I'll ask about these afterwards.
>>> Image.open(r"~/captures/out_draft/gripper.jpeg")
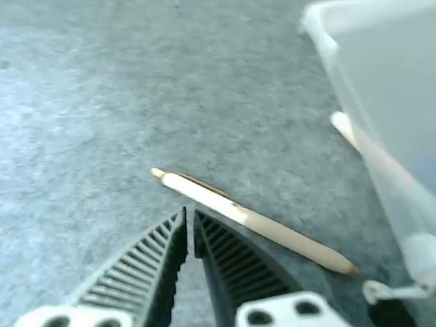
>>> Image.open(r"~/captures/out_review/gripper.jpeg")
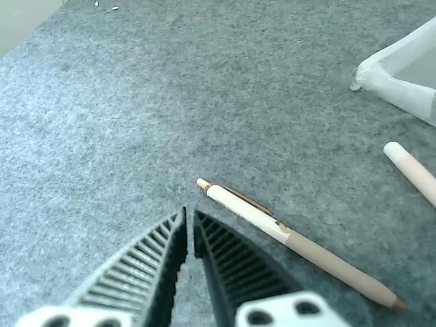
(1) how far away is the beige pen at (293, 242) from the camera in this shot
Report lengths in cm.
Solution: 16.9
